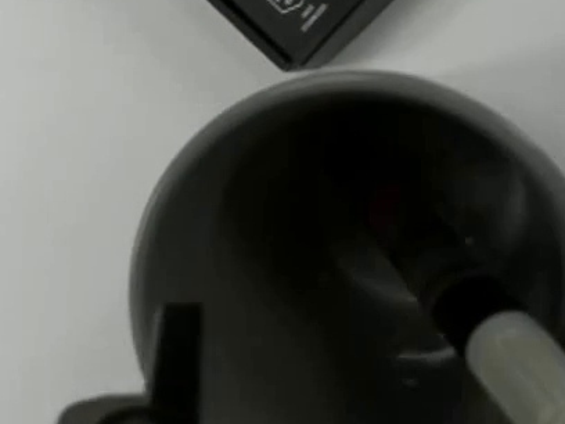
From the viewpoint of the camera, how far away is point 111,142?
32.2 cm

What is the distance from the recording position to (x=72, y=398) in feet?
1.124

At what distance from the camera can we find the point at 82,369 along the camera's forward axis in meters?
0.340

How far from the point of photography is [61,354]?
340mm

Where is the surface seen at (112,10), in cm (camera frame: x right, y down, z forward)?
(-5.3, -6.2, 31.4)

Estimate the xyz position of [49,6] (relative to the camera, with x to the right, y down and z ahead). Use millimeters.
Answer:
(-74, -65, 319)

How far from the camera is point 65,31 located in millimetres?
319

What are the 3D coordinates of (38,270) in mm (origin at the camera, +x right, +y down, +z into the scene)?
(-82, 20, 337)

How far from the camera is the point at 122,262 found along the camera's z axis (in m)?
0.329

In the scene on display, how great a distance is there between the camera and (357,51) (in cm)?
29.9

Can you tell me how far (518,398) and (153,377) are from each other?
66 mm

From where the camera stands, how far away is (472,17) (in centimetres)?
29.2

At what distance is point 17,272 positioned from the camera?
1.109ft
